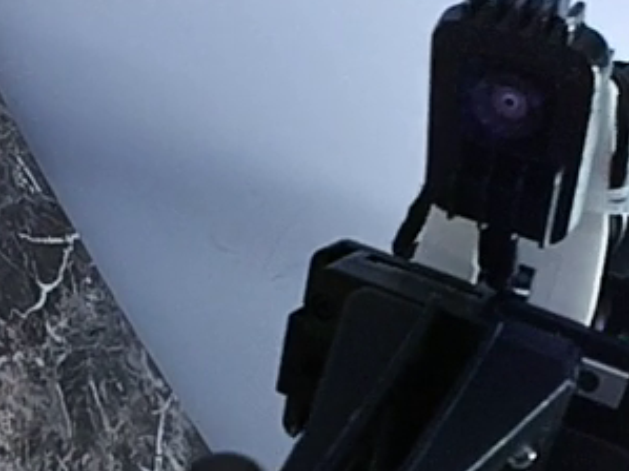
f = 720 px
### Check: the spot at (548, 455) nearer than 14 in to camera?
yes

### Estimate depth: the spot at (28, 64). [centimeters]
69.1 cm

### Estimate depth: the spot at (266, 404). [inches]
29.8 in

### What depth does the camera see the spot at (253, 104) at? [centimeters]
70.5 cm

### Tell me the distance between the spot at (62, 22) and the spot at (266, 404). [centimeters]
45.5 cm

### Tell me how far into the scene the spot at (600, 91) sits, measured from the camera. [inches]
5.2 in

